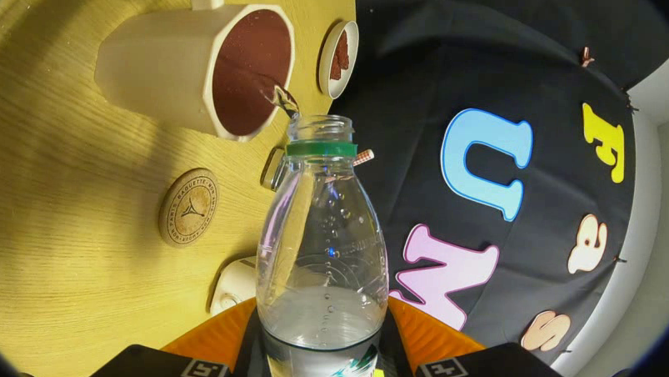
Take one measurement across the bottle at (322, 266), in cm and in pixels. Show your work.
Physical size: about 5.3 cm
Endpoints: (257, 263), (387, 269)
Size in pixels = sqrt((387 - 257)^2 + (269 - 263)^2) = 130 px
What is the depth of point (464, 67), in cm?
71.6
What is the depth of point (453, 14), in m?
0.72
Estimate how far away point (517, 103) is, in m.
0.68
